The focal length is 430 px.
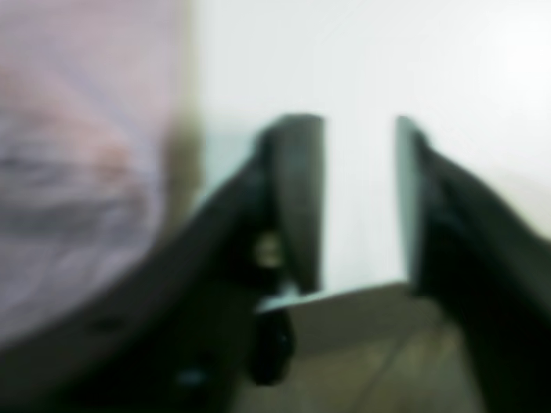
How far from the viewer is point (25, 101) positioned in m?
0.159

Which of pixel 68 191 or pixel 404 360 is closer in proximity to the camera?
pixel 68 191

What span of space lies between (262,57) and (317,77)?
0.064ft

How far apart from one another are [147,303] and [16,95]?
0.408 feet

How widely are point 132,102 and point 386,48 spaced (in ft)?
0.286

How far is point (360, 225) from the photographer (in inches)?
6.14

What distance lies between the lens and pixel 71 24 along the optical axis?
5.90 inches

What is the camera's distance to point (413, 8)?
0.134m

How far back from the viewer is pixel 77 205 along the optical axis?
0.545ft

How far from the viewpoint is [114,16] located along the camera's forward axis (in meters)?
0.147

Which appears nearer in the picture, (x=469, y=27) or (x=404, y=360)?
(x=469, y=27)

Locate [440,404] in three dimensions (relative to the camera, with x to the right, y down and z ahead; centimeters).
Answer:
(37.0, 44.6, 94.0)

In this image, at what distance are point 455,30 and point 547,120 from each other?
0.153 ft

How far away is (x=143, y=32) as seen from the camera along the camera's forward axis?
5.80 inches

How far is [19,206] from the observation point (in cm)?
17.0

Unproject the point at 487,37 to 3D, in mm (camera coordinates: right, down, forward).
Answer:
(72, -58, 133)

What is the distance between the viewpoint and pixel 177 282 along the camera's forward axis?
0.233 ft

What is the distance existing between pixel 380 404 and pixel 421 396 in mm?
93

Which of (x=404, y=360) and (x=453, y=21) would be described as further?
(x=404, y=360)

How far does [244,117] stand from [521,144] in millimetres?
99

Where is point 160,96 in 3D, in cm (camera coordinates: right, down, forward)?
(-3.8, -3.7, 15.2)
